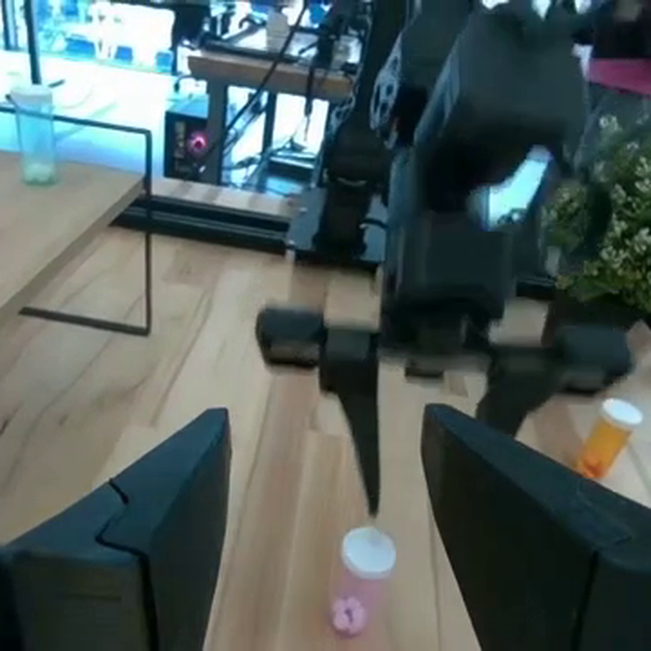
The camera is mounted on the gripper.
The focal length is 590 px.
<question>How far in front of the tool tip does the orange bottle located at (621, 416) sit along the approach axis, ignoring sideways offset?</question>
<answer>26.9 centimeters</answer>
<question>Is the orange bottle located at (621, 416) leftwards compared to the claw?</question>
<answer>no</answer>
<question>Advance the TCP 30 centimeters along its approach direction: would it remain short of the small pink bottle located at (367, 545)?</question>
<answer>no</answer>
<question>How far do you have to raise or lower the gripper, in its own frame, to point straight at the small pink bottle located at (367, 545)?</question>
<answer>14.4 centimeters down</answer>
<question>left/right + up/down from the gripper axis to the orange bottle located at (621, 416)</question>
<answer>23.5 centimeters right, 14.1 centimeters down</answer>
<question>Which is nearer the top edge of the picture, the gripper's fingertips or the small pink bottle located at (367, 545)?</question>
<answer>the gripper's fingertips</answer>
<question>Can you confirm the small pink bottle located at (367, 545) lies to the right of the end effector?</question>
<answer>yes</answer>
